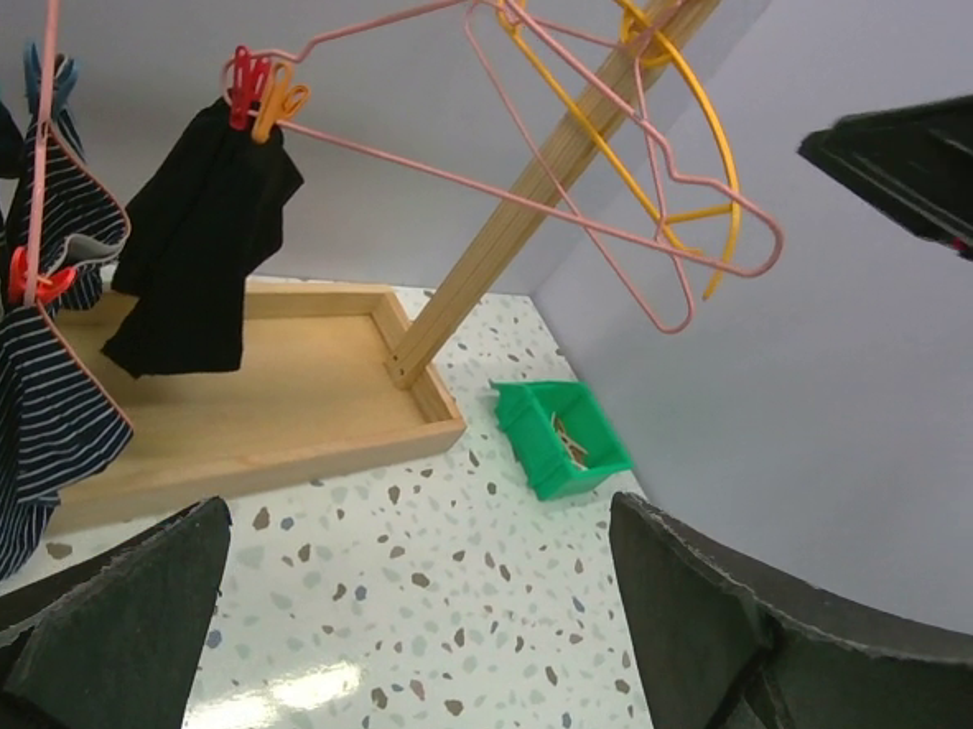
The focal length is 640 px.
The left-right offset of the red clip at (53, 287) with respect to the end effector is 0.187 metres to the left.
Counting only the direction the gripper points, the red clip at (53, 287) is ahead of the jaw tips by 0.168 metres.
